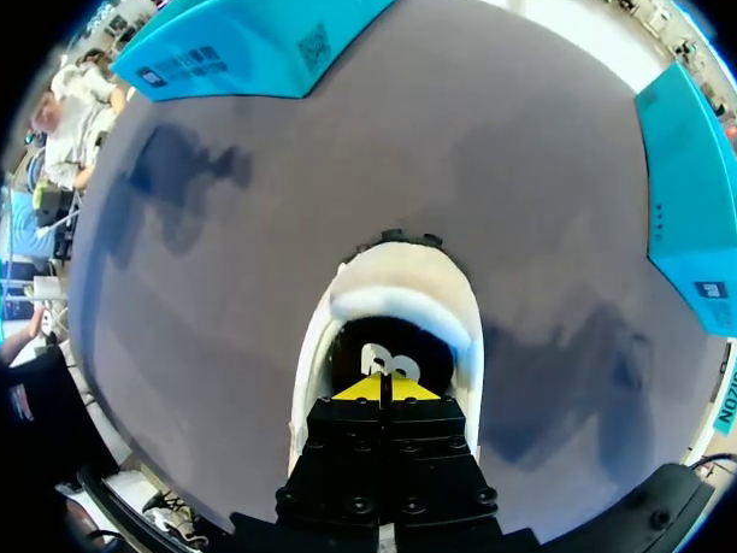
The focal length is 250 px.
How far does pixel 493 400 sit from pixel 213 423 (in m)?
0.28

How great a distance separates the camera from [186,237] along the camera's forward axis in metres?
0.21

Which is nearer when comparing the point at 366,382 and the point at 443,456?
the point at 443,456

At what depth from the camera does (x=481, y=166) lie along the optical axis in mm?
179

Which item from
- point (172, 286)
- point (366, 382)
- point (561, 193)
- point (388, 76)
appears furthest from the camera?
point (172, 286)

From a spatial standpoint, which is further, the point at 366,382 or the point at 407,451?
the point at 366,382

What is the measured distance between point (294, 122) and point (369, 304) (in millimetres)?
207

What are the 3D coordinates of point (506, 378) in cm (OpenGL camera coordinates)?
(11.0, -8.4, -17.2)

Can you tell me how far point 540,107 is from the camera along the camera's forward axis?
0.17m

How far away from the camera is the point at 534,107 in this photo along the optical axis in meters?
0.17

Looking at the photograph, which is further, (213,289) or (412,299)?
(213,289)

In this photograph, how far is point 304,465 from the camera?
0.184 ft

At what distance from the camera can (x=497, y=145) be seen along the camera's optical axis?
17.7cm

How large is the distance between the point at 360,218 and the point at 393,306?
0.409 ft

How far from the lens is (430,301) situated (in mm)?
73

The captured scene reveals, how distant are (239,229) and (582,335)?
0.32 metres

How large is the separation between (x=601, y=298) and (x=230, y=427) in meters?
0.39

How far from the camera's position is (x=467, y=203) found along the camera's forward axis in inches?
7.08

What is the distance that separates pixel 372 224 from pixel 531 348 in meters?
0.16

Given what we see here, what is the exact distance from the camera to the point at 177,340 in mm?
210

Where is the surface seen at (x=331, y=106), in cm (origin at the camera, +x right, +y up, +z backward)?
(-3.7, 15.7, -19.6)

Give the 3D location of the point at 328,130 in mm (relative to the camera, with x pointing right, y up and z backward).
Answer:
(-38, 128, -195)

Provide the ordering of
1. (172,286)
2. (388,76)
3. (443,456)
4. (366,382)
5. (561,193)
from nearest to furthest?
(443,456), (366,382), (561,193), (388,76), (172,286)
